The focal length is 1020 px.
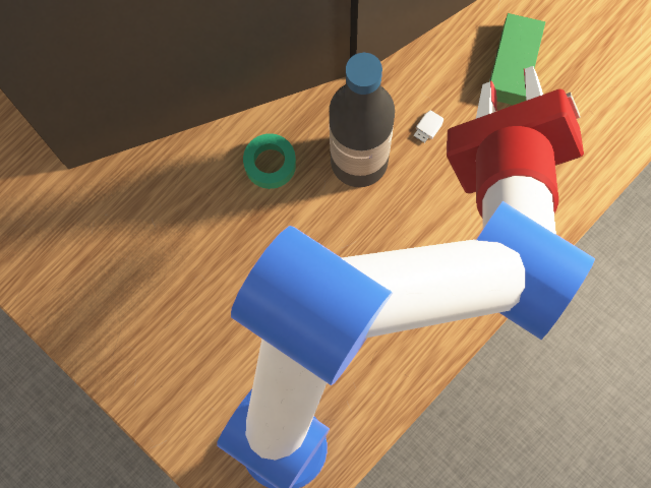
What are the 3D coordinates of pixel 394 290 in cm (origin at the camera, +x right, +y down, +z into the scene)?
(3.8, 2.6, 56.6)

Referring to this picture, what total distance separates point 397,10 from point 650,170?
863 mm

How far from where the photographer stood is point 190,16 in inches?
33.45

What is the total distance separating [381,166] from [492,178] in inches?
12.96

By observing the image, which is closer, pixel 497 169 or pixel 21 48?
pixel 497 169

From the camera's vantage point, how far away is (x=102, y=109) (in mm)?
957

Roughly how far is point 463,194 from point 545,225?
0.399 metres

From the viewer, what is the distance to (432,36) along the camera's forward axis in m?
1.095

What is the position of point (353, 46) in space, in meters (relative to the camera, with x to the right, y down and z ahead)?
(0.028, -0.197, 1.018)

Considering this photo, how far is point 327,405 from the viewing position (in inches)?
39.48

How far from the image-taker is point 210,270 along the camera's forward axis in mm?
1037

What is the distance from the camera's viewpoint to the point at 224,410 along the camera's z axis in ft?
3.291

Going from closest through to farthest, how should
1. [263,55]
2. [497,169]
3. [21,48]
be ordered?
[497,169]
[21,48]
[263,55]

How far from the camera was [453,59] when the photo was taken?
108.8cm

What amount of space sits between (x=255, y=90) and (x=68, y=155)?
20.0 centimetres

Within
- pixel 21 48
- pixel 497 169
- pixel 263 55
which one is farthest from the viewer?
pixel 263 55

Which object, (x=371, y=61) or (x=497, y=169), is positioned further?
(x=371, y=61)

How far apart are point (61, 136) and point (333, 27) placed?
0.922ft

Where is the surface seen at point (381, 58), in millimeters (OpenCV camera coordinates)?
(59, -195, 1079)

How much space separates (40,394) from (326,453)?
0.815m

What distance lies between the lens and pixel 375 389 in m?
1.006

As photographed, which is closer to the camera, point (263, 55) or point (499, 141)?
point (499, 141)

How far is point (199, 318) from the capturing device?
1025 mm
